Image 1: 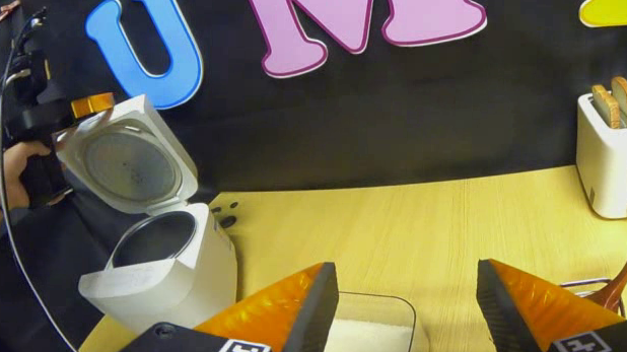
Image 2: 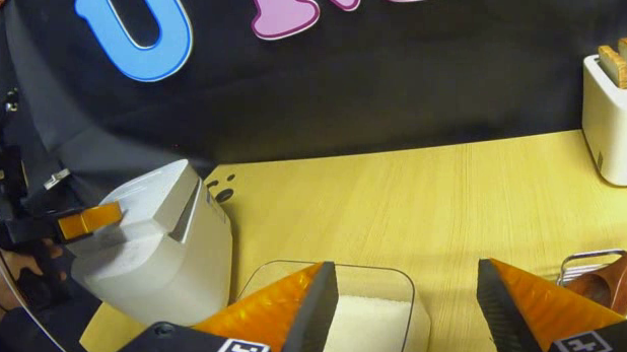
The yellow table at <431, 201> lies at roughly 20 inches from the camera.
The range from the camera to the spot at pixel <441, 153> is 24 inches.
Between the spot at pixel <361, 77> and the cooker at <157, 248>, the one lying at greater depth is the spot at pixel <361, 77>.
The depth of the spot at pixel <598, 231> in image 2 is 12 inches.
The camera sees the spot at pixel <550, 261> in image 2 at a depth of 13 inches.
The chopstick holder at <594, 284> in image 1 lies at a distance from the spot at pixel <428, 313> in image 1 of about 9 inches.
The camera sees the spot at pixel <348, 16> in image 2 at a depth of 16 inches.
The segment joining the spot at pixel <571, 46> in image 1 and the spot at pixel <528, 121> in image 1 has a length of 7 inches.
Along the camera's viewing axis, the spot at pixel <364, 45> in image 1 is 17 inches out.
